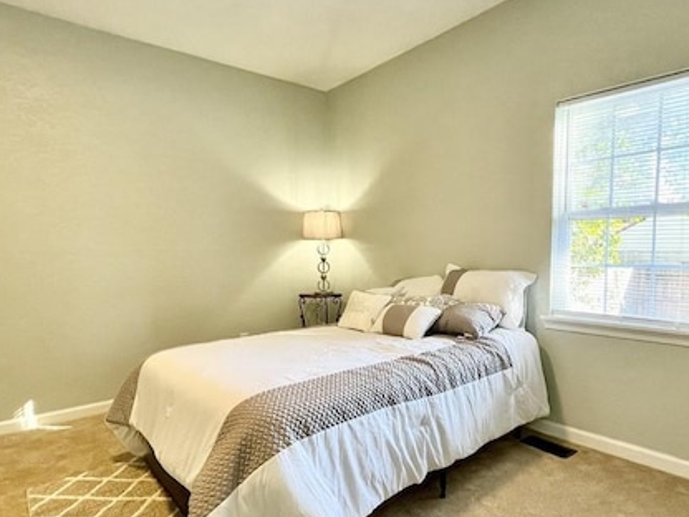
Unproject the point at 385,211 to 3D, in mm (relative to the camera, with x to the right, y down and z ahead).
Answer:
(389, -411, 3793)

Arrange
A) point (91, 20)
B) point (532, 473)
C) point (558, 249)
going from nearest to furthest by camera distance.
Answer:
point (532, 473)
point (558, 249)
point (91, 20)

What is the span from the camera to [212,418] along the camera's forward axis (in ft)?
5.30

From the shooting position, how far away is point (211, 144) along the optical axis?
378cm

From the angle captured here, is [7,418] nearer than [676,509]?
No

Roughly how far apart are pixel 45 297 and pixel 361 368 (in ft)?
8.15

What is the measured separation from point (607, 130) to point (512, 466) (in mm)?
1993

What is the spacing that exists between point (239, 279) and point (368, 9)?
7.89 ft

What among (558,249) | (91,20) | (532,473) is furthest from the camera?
(91,20)

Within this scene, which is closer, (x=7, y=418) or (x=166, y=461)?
(x=166, y=461)

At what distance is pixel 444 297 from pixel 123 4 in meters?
2.86

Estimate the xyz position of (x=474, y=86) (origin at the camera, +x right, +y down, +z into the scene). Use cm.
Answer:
(95, -122, 303)

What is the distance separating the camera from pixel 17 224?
3.01 m

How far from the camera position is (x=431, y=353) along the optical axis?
2.10 m

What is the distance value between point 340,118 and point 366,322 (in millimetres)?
2321

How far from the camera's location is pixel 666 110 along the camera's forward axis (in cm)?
213

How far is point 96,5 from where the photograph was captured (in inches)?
119

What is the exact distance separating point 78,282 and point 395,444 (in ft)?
8.82

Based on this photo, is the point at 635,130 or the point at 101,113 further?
the point at 101,113

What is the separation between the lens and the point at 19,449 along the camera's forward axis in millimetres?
2659

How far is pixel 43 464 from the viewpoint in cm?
244

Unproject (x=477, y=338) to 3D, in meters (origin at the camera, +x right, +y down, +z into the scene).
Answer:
(0.78, 0.47, 2.34)

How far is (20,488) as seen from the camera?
7.21 feet
